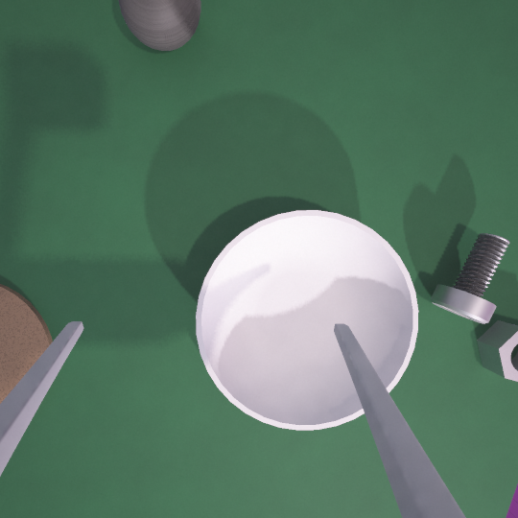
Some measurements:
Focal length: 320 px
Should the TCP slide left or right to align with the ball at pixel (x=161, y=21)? left
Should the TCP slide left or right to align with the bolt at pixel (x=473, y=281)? right
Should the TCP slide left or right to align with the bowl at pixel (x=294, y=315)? right
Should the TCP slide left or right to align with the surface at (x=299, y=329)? right
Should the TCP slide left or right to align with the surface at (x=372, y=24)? right
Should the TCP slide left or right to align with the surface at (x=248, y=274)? right
